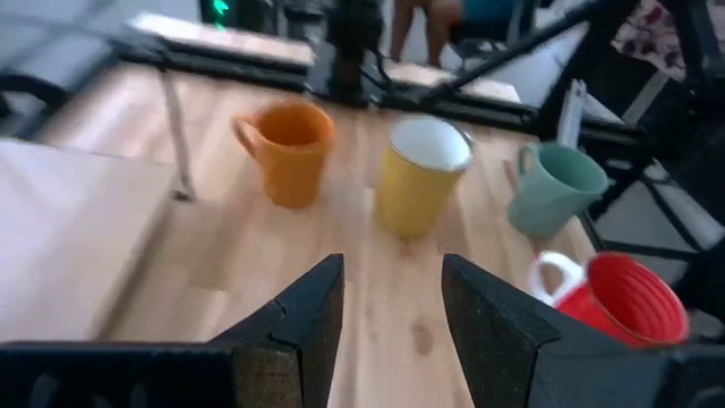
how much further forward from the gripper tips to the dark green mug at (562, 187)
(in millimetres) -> 302
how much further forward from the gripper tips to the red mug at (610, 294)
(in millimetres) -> 214
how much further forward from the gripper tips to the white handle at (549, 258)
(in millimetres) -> 218
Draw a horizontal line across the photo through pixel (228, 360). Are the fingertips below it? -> no
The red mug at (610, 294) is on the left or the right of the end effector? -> right
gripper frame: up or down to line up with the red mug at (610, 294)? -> down
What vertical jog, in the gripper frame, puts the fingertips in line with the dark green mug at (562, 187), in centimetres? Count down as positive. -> 6.5
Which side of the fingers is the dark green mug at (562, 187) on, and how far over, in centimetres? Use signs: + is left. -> -21.3
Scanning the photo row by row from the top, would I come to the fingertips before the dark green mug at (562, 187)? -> no
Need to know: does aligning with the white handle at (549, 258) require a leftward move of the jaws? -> no
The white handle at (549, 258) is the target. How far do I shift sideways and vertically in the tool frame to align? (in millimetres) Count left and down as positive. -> -167, 111
